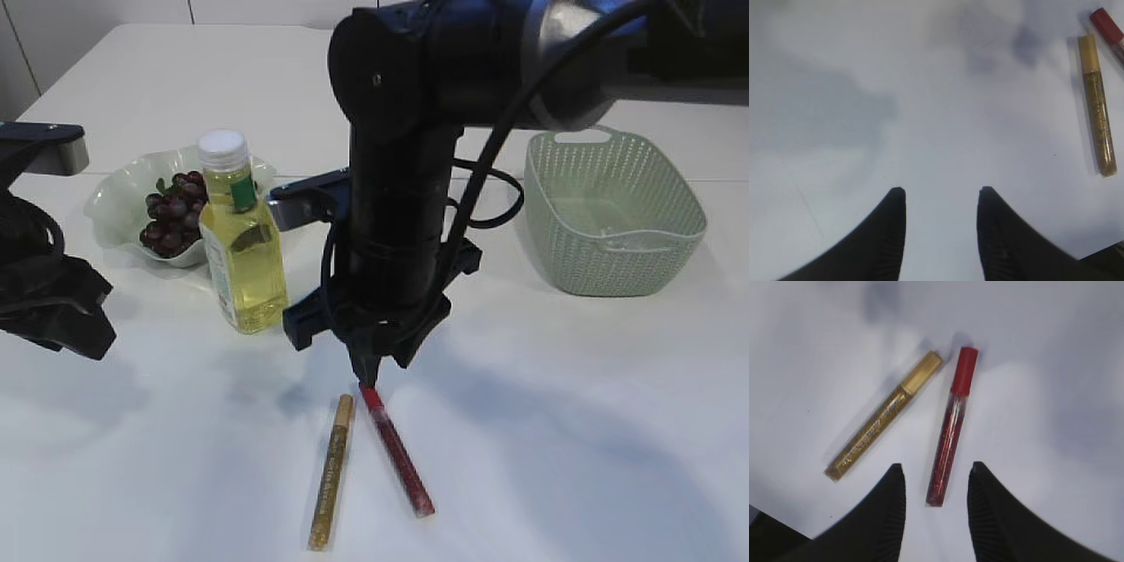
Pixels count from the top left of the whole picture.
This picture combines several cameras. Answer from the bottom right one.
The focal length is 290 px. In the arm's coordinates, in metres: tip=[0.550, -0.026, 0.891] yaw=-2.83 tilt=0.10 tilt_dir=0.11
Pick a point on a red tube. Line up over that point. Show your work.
Red tube: at (951, 427)
Where the gripper would land: (945, 394)
Error right in the picture ≈ 0.005 m
Error up in the picture ≈ -0.020 m
Picture right, in the arm's axes = (cos(yaw), sin(yaw)) = (cos(-2.83), sin(-2.83)) = (-0.952, -0.307)
Picture up, in the arm's axes = (-sin(yaw), cos(yaw)) = (0.307, -0.952)
Move = error right * picture right + error up * picture up = 0.005 * (-0.952, -0.307) + (-0.020) * (0.307, -0.952) = (-0.011, 0.018) m
New position = tip + move = (0.550, -0.026) + (-0.011, 0.018) = (0.539, -0.008) m
Length of the move = sqrt((-0.011)^2 + 0.018^2) = 0.021 m
Lined up before the move (within 0.02 m)? 0.021 >= 0.02, so no
